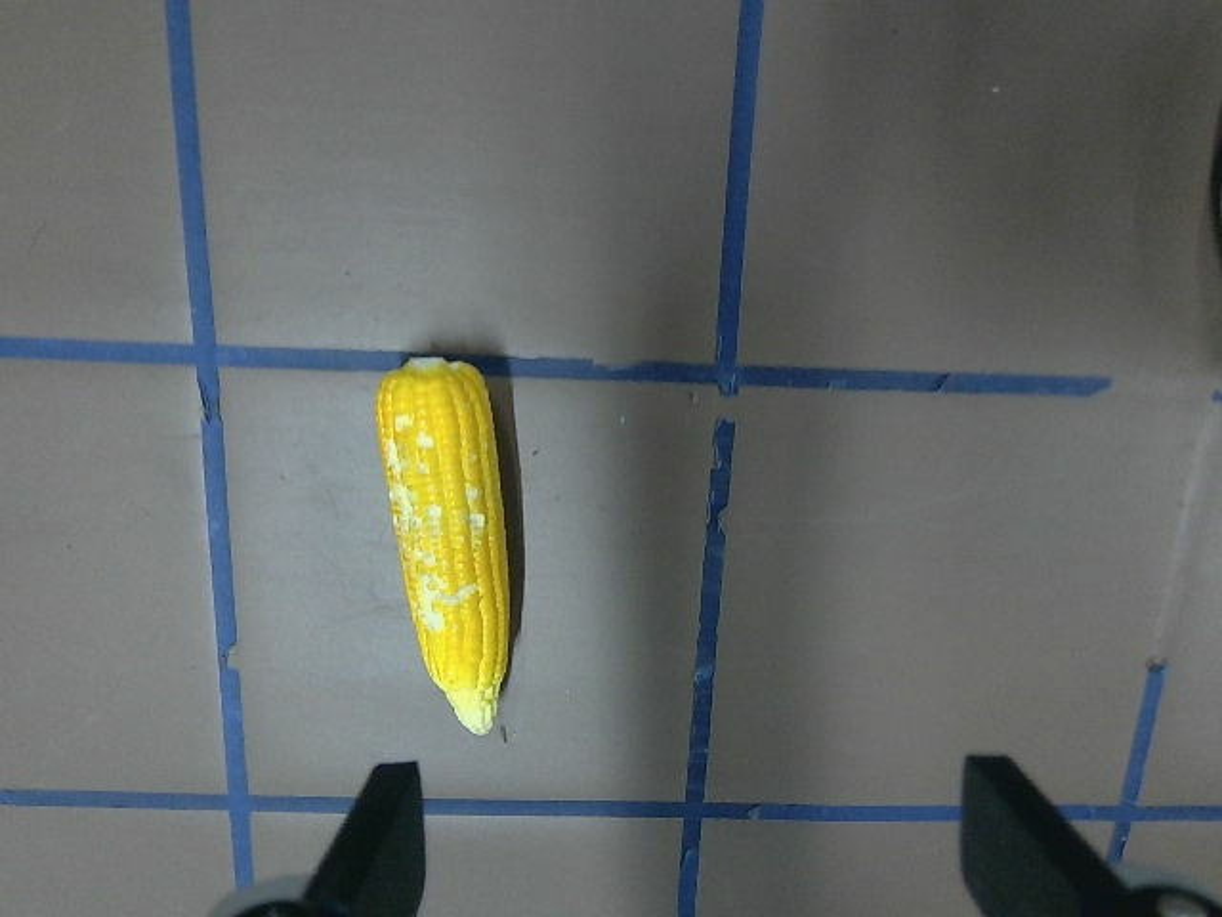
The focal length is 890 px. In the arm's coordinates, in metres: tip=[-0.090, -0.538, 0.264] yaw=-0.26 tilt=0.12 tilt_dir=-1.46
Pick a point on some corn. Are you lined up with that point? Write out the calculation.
Corn: at (434, 411)
Spot straight below the gripper: (620, 457)
Offset right in the picture ≈ -0.079 m
Offset up in the picture ≈ 0.033 m
Picture right, in the arm's axes = (cos(yaw), sin(yaw)) = (cos(-0.26), sin(-0.26)) = (0.966, -0.257)
Picture up, in the arm's axes = (-sin(yaw), cos(yaw)) = (0.257, 0.966)
Move = offset right × picture right + offset up × picture up = -0.079 × (0.966, -0.257) + 0.033 × (0.257, 0.966) = (-0.068, 0.052) m
New position = tip + move = (-0.090, -0.538) + (-0.068, 0.052) = (-0.158, -0.486) m
Length of the move = √((-0.068)² + 0.052²) = 0.086 m
Lined up (within 0.02 m)? 0.086 ≥ 0.02, so no
